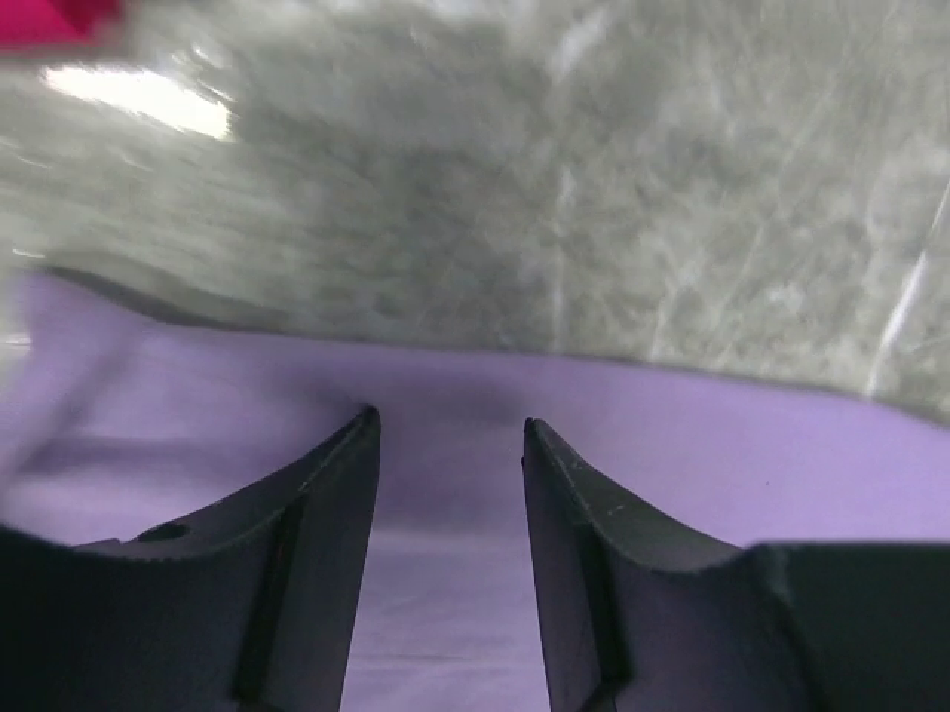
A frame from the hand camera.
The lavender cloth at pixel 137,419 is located 7.5 centimetres from the end effector's fingertips.
